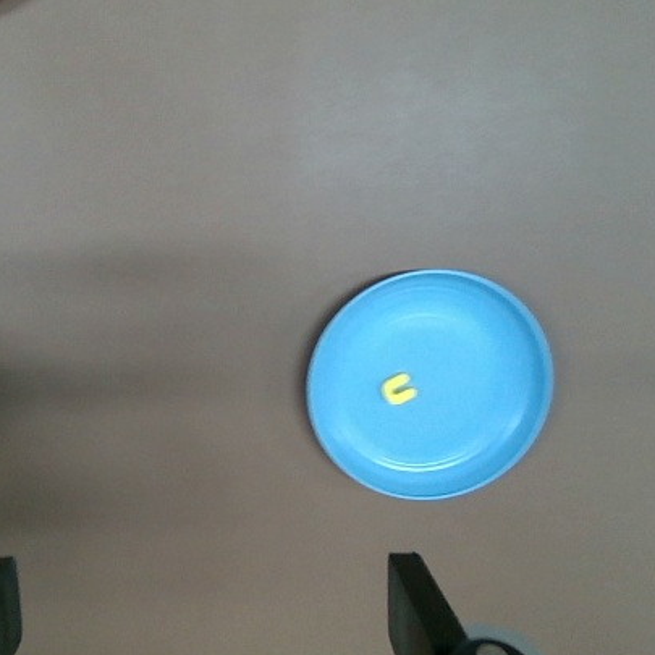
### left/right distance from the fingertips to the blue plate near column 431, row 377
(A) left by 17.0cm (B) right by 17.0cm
B

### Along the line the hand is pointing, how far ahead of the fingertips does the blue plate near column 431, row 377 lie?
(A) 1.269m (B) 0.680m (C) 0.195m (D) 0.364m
D

